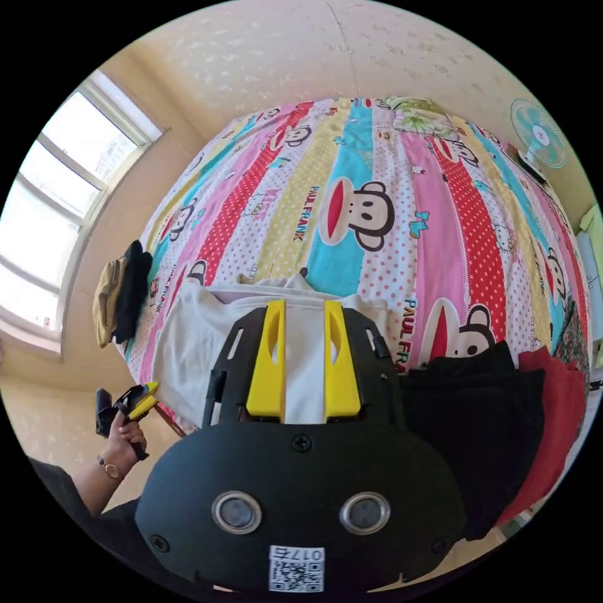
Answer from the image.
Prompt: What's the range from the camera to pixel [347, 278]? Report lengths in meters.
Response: 0.287 meters

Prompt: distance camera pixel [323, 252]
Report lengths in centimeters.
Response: 30.8 centimeters

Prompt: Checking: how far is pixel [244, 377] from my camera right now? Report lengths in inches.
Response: 2.8 inches

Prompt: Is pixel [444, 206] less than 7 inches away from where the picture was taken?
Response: No

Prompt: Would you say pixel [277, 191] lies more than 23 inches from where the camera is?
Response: No

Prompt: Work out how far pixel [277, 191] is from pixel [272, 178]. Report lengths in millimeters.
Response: 71 millimeters

